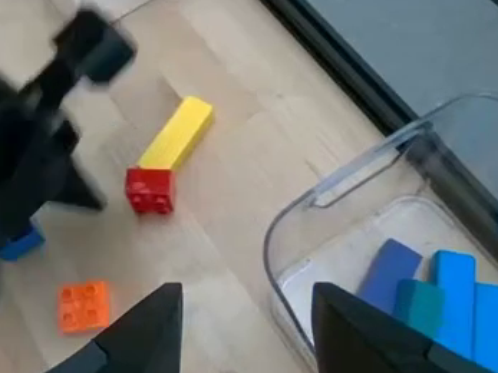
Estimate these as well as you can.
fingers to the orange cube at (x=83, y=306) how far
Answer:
about 22.2 centimeters
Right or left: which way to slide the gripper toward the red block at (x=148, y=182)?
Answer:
left
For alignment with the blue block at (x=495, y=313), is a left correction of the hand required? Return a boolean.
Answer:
false
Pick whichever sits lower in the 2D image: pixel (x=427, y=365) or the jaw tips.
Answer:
pixel (x=427, y=365)
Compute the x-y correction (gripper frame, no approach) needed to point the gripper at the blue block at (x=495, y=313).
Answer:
right by 17.5 centimeters; down by 10.3 centimeters
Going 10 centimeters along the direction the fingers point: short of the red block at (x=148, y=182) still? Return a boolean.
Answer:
true
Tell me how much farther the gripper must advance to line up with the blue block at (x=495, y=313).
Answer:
about 15.9 centimeters
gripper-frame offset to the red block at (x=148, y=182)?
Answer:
left by 5.0 centimeters; down by 3.4 centimeters; forward by 21.7 centimeters
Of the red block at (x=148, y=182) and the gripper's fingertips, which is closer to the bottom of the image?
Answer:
the gripper's fingertips
